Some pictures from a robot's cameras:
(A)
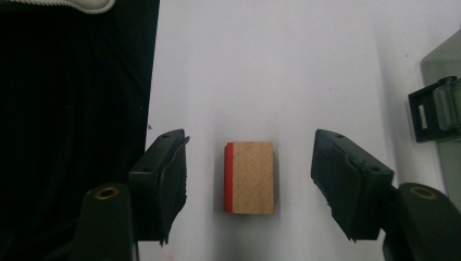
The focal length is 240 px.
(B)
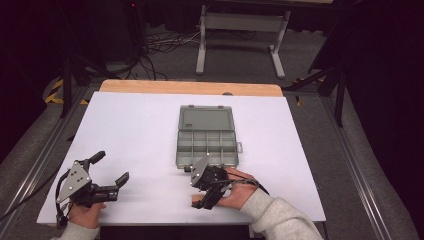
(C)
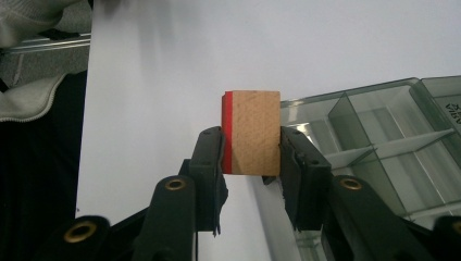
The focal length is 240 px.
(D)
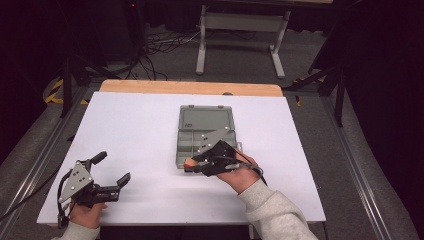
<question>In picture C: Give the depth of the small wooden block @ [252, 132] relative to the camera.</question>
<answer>8.3 centimetres.</answer>
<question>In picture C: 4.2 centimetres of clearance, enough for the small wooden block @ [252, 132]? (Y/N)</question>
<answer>Y.</answer>
